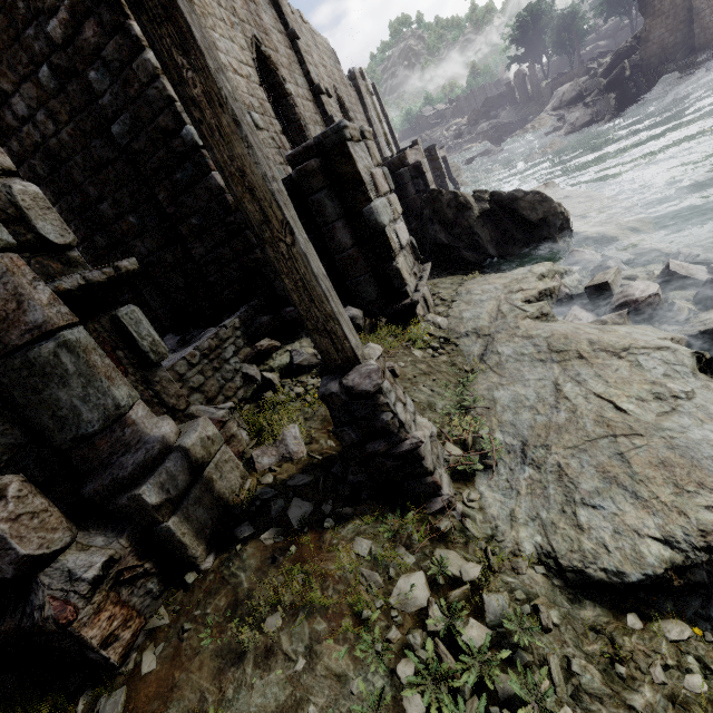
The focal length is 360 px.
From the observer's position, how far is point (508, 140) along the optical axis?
36250mm

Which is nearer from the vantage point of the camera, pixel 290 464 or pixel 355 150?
pixel 290 464

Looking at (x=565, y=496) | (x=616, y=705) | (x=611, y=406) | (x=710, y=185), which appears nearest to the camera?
(x=616, y=705)

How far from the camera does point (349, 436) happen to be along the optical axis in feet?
9.73

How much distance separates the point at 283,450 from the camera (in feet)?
12.5

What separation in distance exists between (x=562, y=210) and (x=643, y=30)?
121 feet

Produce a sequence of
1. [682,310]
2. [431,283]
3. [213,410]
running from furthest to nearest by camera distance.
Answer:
[431,283], [682,310], [213,410]

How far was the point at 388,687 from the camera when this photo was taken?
204 cm

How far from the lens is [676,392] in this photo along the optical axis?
3330 mm

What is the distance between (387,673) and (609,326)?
5.14 m

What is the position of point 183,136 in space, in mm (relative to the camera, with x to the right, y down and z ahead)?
(-2790, -3544, 5742)

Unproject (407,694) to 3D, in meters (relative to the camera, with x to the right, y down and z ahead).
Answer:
(0.28, 1.85, 1.95)

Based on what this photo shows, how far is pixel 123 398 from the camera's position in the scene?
2.83 metres

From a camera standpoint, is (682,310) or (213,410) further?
(682,310)

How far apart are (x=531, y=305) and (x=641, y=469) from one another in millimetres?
3906

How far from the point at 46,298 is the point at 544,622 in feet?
13.3

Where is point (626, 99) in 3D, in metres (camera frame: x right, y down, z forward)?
(22.28, -21.18, 29.41)

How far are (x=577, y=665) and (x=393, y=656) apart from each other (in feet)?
3.46

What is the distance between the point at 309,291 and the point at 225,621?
2375 mm

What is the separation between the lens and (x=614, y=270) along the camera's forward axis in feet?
21.4

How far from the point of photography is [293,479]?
3463mm

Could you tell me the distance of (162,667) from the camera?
2.29 meters

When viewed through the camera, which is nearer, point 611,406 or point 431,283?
point 611,406
